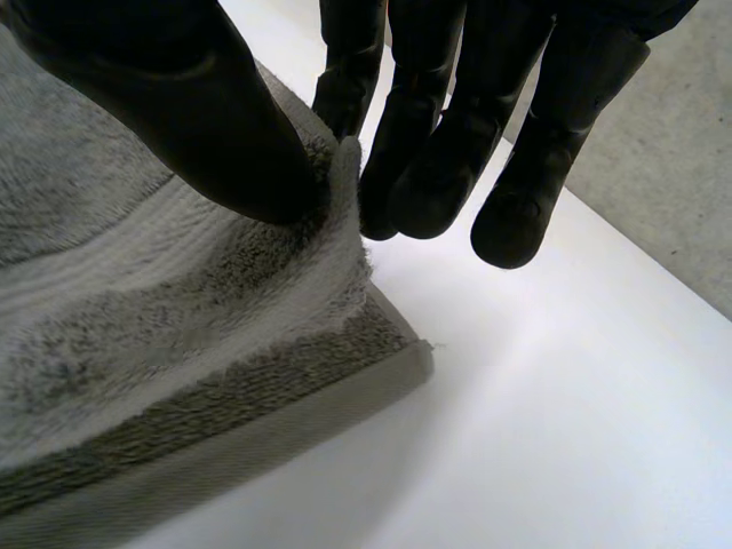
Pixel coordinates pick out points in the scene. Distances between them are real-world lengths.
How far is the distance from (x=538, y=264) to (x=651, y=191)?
0.589 ft

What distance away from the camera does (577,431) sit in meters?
0.30

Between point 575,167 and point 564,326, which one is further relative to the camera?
point 575,167

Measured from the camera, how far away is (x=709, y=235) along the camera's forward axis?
1.487 ft

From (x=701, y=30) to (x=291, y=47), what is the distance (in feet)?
1.31

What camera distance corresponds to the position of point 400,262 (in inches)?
13.74

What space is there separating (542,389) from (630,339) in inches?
4.91

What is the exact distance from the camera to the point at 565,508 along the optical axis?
10.44 inches

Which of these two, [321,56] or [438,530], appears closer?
[438,530]

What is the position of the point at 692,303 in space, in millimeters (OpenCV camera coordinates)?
(339, 34, 457)

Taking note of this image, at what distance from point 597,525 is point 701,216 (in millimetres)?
348

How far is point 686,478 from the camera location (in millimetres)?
308

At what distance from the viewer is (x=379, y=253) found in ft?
1.15

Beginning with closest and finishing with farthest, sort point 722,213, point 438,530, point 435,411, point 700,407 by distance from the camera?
1. point 438,530
2. point 435,411
3. point 700,407
4. point 722,213

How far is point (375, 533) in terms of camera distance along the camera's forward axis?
0.739 ft

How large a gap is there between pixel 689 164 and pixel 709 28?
0.12 m

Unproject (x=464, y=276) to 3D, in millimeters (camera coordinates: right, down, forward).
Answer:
(83, 4, 366)

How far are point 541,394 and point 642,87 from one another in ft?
1.14

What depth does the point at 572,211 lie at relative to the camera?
0.49 m

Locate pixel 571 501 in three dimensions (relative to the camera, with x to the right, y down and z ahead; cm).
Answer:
(12.6, 13.9, 27.0)

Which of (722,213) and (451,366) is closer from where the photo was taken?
(451,366)

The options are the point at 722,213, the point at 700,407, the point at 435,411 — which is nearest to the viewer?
the point at 435,411

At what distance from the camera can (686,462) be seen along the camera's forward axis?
12.50 inches
